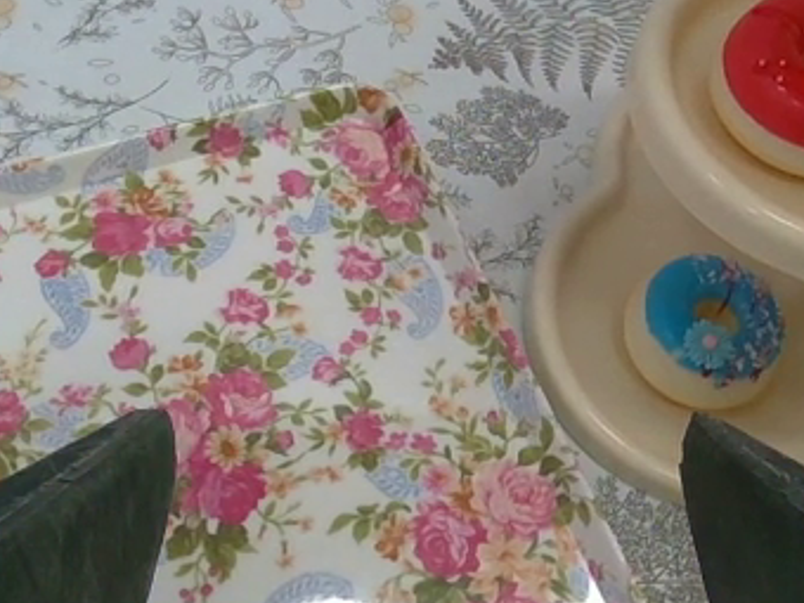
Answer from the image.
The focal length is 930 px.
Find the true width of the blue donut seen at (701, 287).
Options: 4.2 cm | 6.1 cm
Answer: 6.1 cm
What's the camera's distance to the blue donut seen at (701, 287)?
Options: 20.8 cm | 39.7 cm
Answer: 39.7 cm
